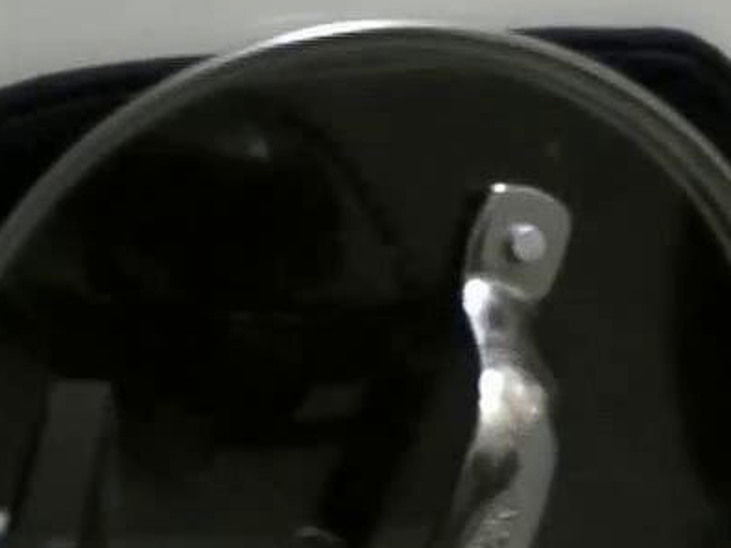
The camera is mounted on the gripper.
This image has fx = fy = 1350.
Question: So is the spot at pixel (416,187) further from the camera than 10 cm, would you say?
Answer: yes

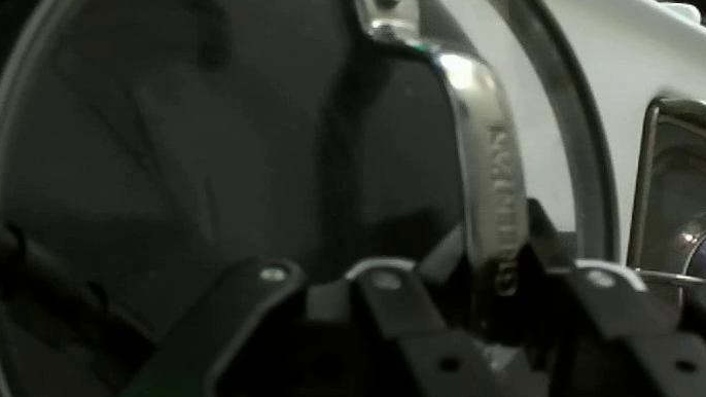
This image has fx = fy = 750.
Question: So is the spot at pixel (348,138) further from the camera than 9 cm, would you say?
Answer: yes

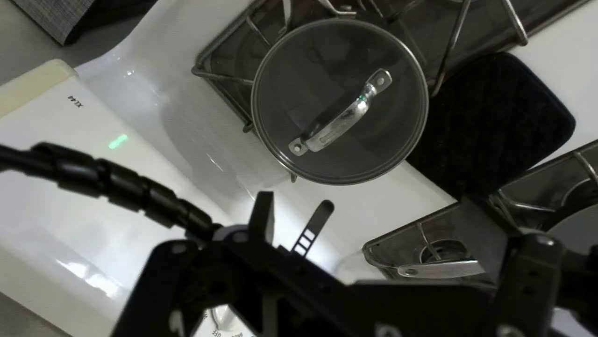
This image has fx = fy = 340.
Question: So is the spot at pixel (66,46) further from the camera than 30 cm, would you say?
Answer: yes

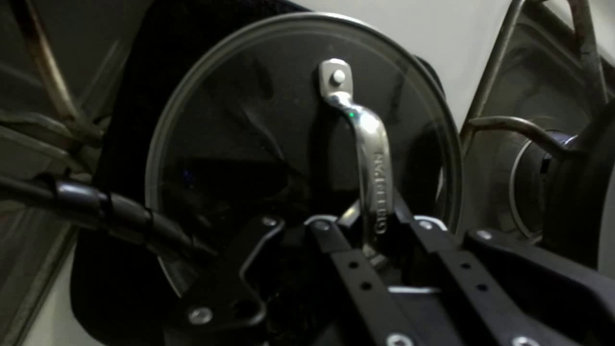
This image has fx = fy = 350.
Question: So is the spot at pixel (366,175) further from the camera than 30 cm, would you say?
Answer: no

